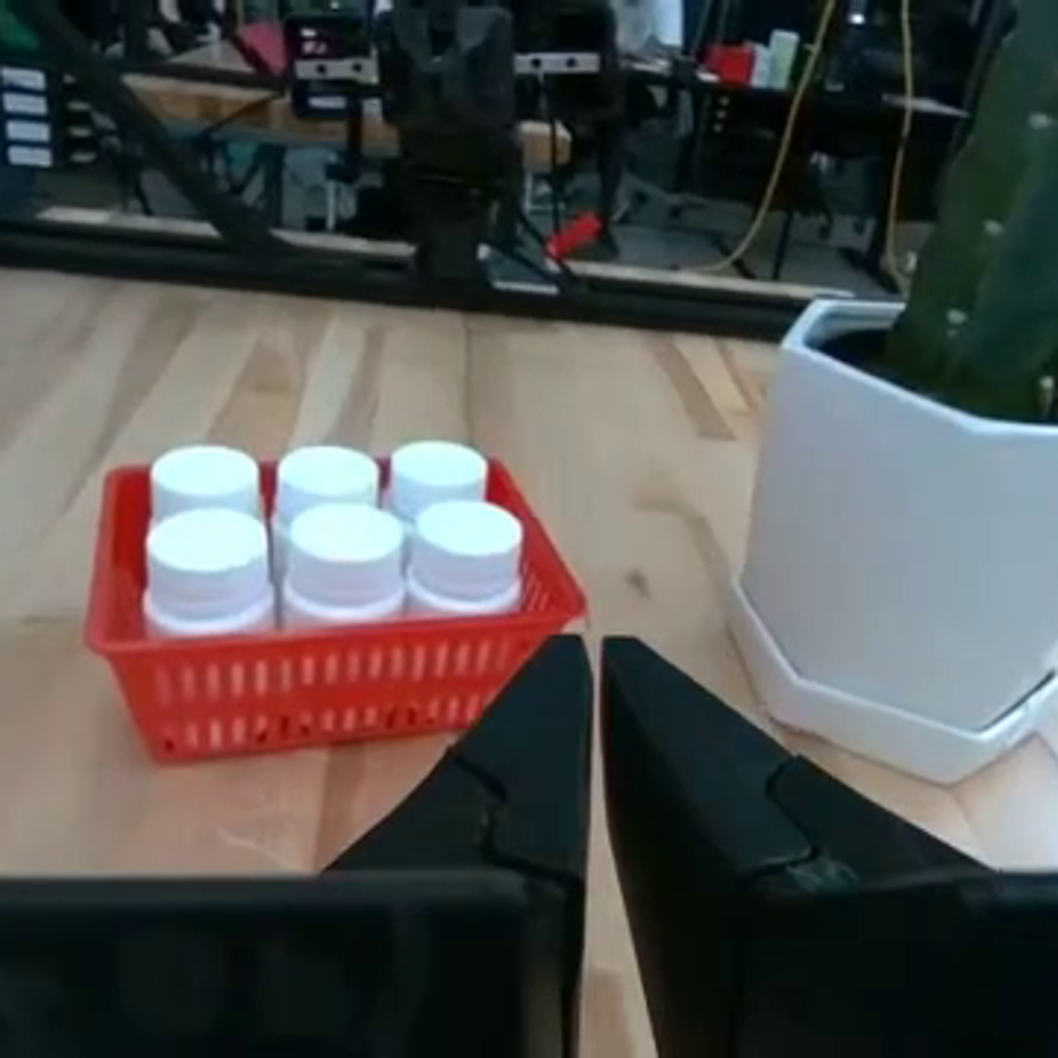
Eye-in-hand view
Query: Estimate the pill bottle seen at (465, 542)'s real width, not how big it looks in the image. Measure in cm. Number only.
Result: 3.4
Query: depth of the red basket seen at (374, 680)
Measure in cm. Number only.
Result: 30.8
